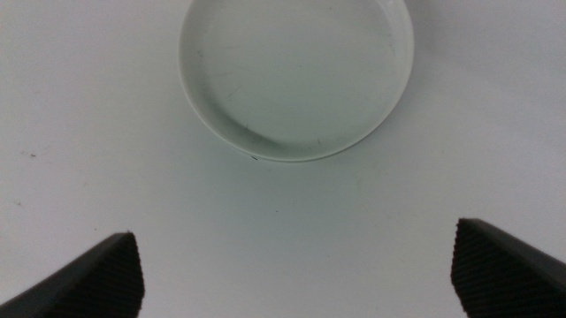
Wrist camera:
Q1. What's the distance from my viewpoint to point [267, 133]?
A. 15.6 cm
B. 31.8 cm
A1. B

Q2. Compute the depth of point [21, 145] in camera coordinates.
A. 55.0 cm
B. 33.2 cm
A2. B

Q3. how far away is the dish @ [296, 74] from the camera in this shot
A. 32.7 cm
B. 58.6 cm
A3. A

Q4. camera to point [459, 218] distance pls
A. 56.6 cm
B. 29.8 cm
A4. B

Q5. I want to know how far point [221, 239] is from the camera.
A. 30.6 cm
B. 18.7 cm
C. 50.2 cm
A5. A

Q6. Need depth of point [241, 169] from the camera.
A. 17.0 cm
B. 31.6 cm
A6. B

Q7. Distance of the dish @ [296, 74] relative to point [267, 133]?
A. 16.5 cm
B. 28.6 cm
C. 5.5 cm
D. 9.5 cm
A7. C

Q8. What's the distance to point [40, 244] from the camera position?
A. 31.5 cm
B. 19.8 cm
C. 50.3 cm
A8. A

